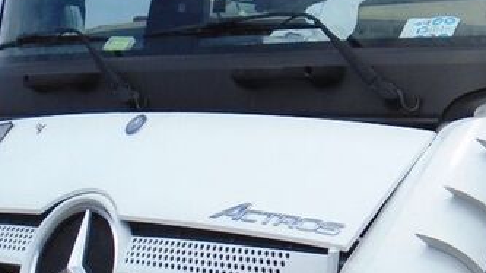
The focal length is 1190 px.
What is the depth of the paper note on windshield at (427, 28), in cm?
298.0
